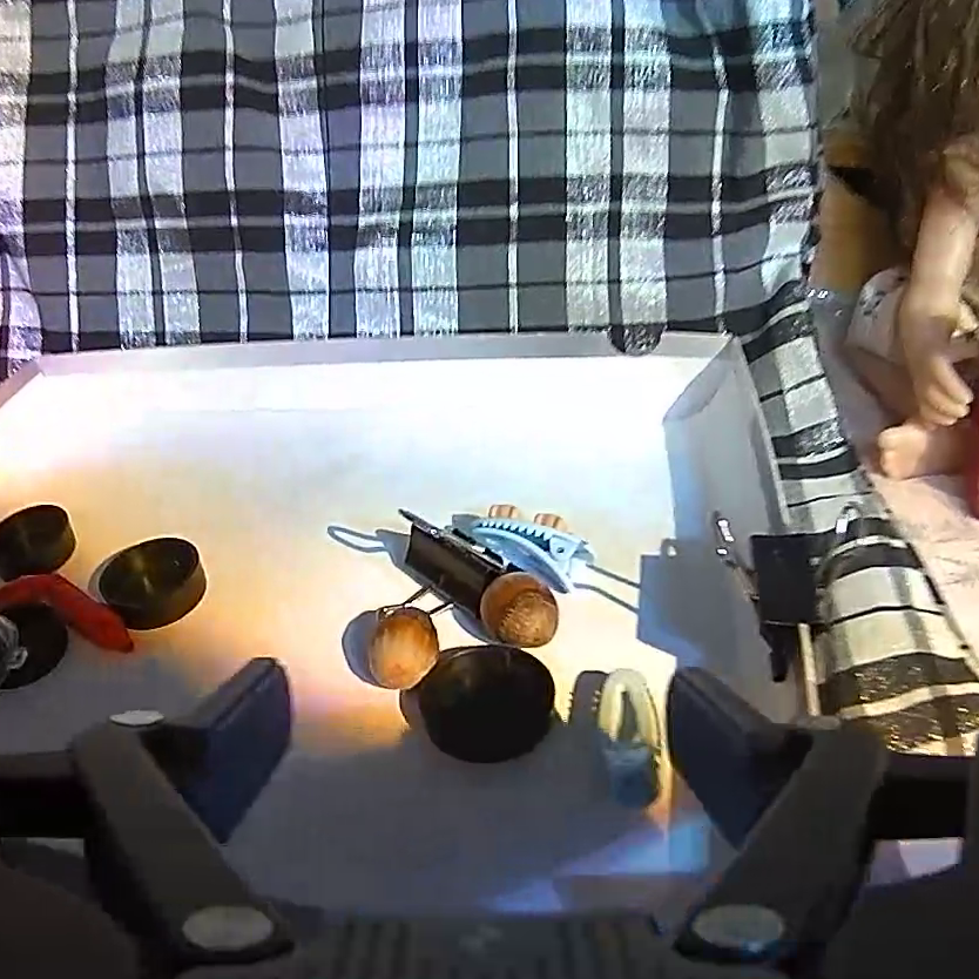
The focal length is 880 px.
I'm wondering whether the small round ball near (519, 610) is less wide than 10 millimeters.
No.

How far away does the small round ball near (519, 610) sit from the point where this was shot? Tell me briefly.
The camera is 223 millimeters from the small round ball near (519, 610).

